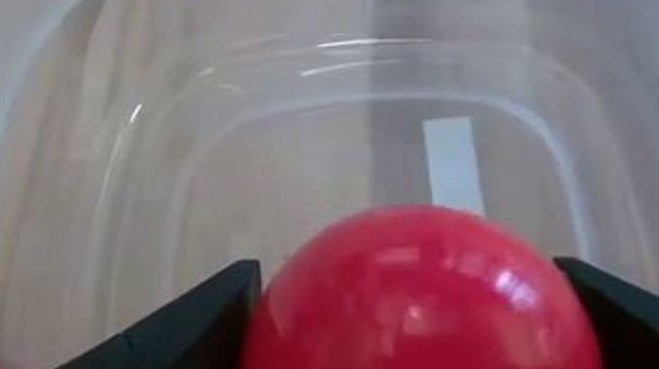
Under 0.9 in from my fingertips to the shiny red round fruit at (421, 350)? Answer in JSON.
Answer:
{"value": false}
